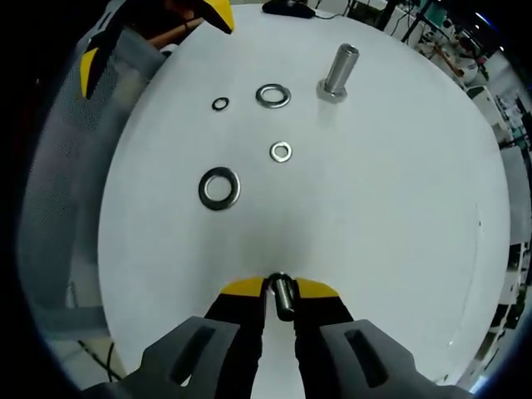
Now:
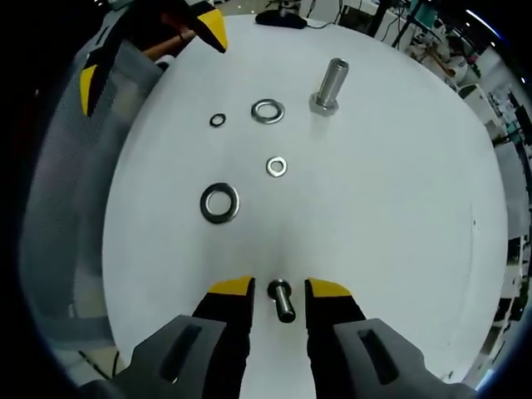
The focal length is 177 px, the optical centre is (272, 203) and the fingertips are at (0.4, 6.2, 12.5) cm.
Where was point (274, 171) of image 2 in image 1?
[278, 157]
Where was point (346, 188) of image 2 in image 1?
[353, 177]
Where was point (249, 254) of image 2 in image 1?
[250, 244]
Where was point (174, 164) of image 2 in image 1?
[174, 148]
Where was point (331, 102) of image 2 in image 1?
[339, 89]
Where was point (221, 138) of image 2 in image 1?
[224, 122]
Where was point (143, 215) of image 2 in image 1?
[141, 202]
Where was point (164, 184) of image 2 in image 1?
[163, 169]
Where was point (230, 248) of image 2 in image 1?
[230, 237]
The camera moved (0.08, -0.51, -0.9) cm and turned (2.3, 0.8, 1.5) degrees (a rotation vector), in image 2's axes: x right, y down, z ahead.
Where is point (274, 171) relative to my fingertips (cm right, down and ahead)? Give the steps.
Same point in image 1: (278, 157)
Lens distortion: small
With the camera's turn undone = (278, 157) rotated by (-2.3, -0.8, -1.5) degrees = (274, 164)
Disparity in y = 164 - 171 = -7 px, too small to triangulate
Depth ≈ 15.7 cm
Right of the camera = (x - centre x) × depth / focal length = (274 - 272) × 15.7 / 177 = 0.2 cm
Down from the camera = (y - centre y) × depth / focal length = (171 - 203) × 15.7 / 177 = -2.8 cm
From the fingertips = (right, down, depth) - fingertips = (0.2, -2.8, 15.7) - (0.4, 6.2, 12.5) = (-0.2, -9.0, 3.2) cm
Between the fingers? no
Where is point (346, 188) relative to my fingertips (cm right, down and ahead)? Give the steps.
Same point in image 1: (353, 177)
Lens distortion: small
With the camera's turn undone = (353, 177) rotated by (-2.3, -0.8, -1.5) degrees = (349, 182)
Disparity in y = 182 - 188 = -6 px, too small to triangulate
Depth ≈ 15.7 cm
Right of the camera ≈ 7.0 cm
Down from the camera ≈ -1.4 cm
From the fingertips = (right, down, depth) - fingertips = (7.0, -1.4, 15.7) - (0.4, 6.2, 12.5) = (6.6, -7.6, 3.2) cm
Between the fingers? no
